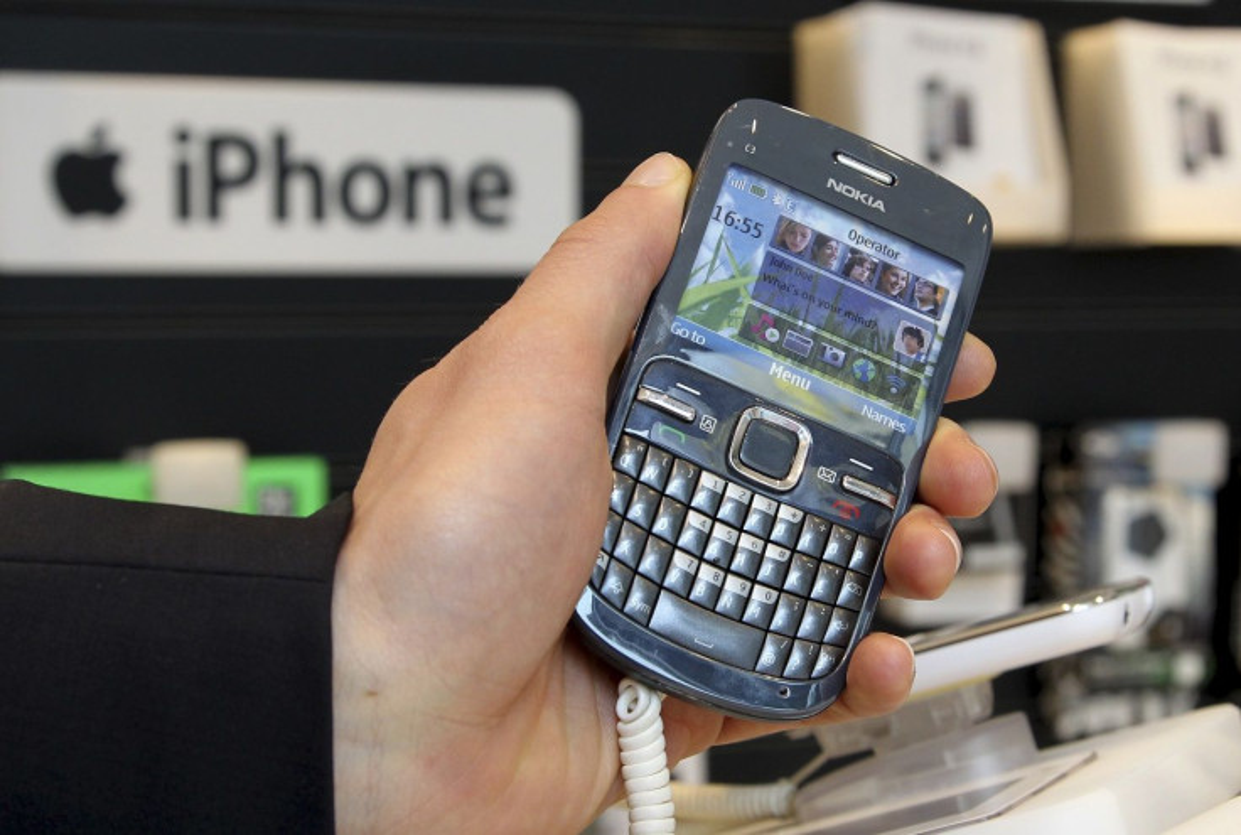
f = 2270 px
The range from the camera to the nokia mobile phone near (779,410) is 437 mm.
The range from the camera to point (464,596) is 398 mm.
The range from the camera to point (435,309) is 652 mm.
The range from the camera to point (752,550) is 433 mm.
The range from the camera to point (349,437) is 649 mm.
